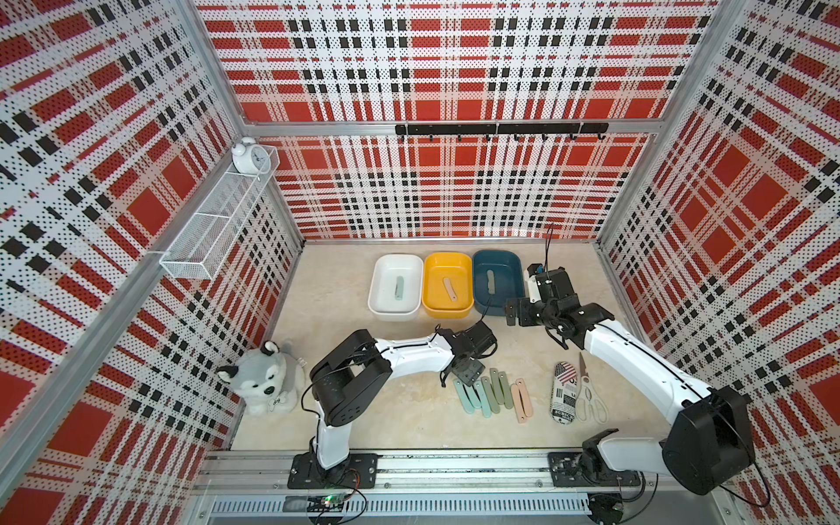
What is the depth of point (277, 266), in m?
1.134
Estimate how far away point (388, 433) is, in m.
0.816
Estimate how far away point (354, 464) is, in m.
0.752
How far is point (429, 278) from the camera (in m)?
1.115
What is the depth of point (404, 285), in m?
1.108
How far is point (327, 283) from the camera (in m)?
1.116
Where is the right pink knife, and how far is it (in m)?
(524, 413), 0.826 m
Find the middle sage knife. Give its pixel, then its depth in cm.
(496, 387), 87.1 cm
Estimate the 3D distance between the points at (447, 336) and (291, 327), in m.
0.580
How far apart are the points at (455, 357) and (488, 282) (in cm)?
50.2
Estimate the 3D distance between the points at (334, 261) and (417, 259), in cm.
31.9
